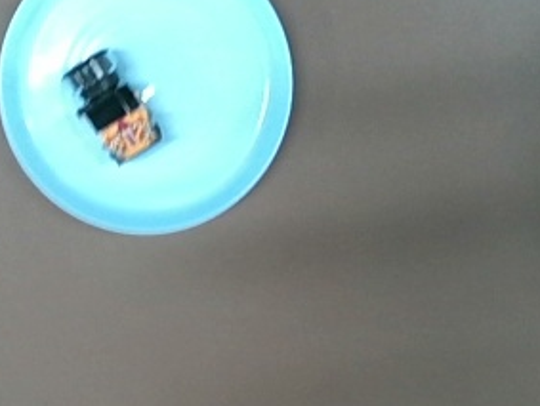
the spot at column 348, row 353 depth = 0.526 metres
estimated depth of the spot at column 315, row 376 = 0.526 metres
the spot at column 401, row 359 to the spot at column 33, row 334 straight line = 0.258 metres
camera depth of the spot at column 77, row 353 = 0.502 metres
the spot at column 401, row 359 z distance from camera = 0.531 metres
